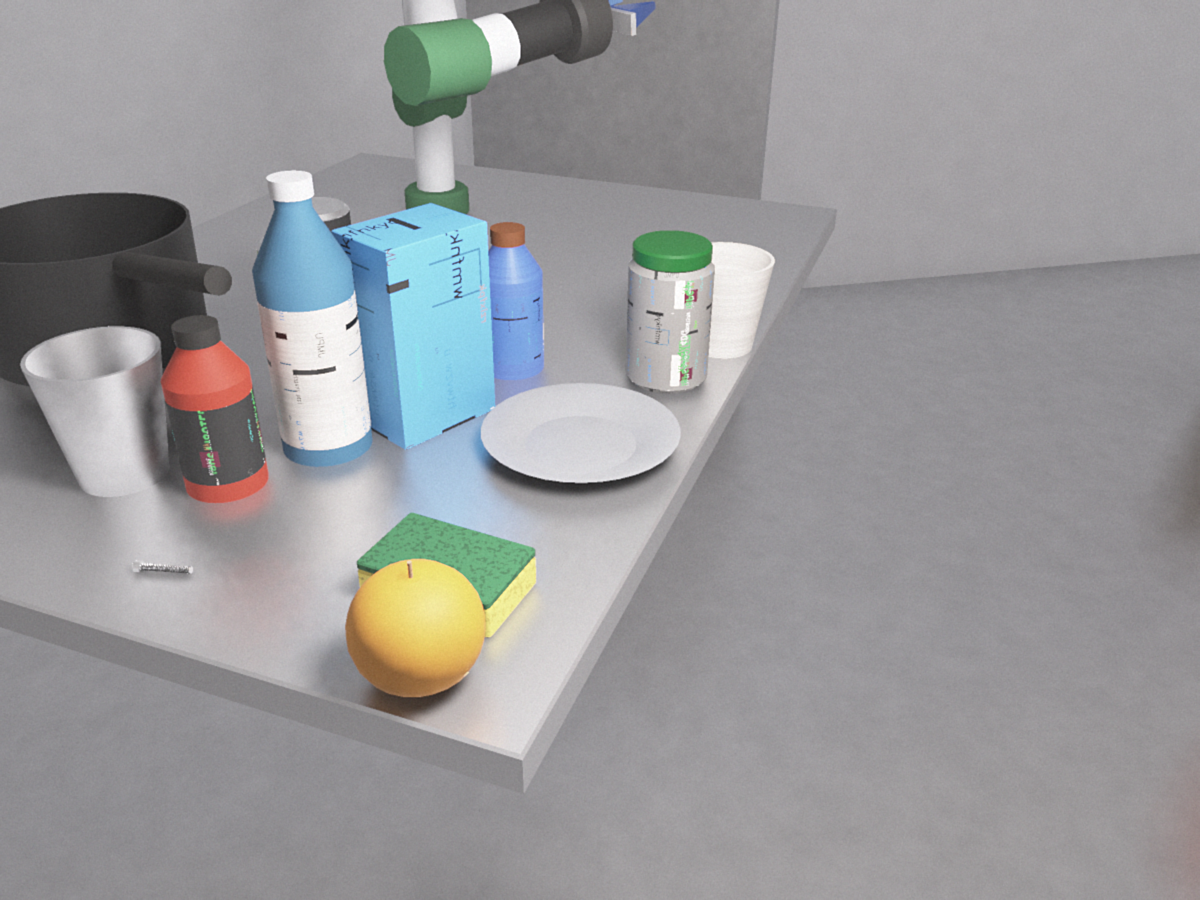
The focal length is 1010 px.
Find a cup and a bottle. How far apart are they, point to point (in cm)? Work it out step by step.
Cup: pixel (737, 297), depth ≈ 91.1 cm
Bottle: pixel (515, 304), depth ≈ 87.2 cm
Gap in the image plane ≈ 19.7 cm
Depth gap = 91.1 - 87.2 = 3.9 cm
Distance = √(gap in the image plane² + depth gap²) = √(19.7² + 3.9²) = 20.1 cm
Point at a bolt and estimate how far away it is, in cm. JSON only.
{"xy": [160, 567], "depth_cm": 66.0}
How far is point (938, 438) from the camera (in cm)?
264.6
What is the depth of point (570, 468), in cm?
77.3
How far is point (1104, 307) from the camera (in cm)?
342.2
